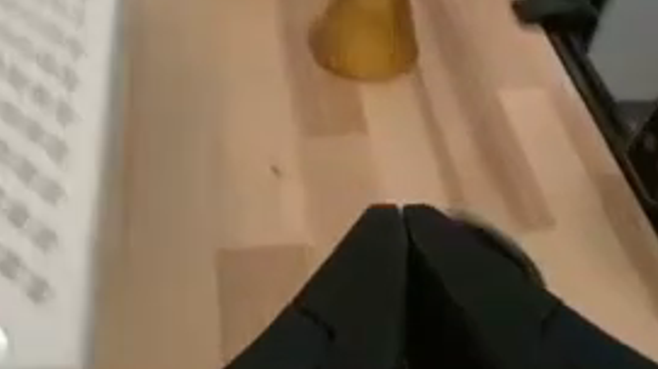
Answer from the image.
If I drew a straight line from the spot at pixel (x=142, y=13) to the spot at pixel (x=396, y=256), how long would it be (centimeters)?
A straight line from the spot at pixel (x=142, y=13) to the spot at pixel (x=396, y=256) would be 50.4 cm long.
What depth would a depth sensor at the camera report for the spot at pixel (x=430, y=197) (centimeters)?
The spot at pixel (x=430, y=197) has a depth from the camera of 47.2 cm.
Not the pixel distance, the real one: how far is the spot at pixel (x=411, y=120) from the spot at pixel (x=503, y=54) (centimeters)?
distance from the spot at pixel (x=411, y=120) to the spot at pixel (x=503, y=54) is roughly 11.2 cm
I'm trying to tell which is farther from the camera, the spot at pixel (x=396, y=256) or the spot at pixel (x=185, y=54).
Ranking the spot at pixel (x=396, y=256) and the spot at pixel (x=185, y=54) by depth, the farther comes out as the spot at pixel (x=185, y=54).
So how far away from us is the spot at pixel (x=503, y=54) in this picture (centimeters)?
The z-distance from the camera to the spot at pixel (x=503, y=54) is 57.7 cm.
How far is the spot at pixel (x=430, y=197) away from the spot at pixel (x=185, y=54) (centimeters)?
Measured in 3D, the distance from the spot at pixel (x=430, y=197) to the spot at pixel (x=185, y=54) is 19.3 cm.
Does the spot at pixel (x=462, y=209) fall at a range of less than 24 cm from the camera?
No
How far off is the spot at pixel (x=142, y=13) from whoever took this picture (centimeters)?
Along the camera's viewing axis, the spot at pixel (x=142, y=13) is 55.4 cm out.
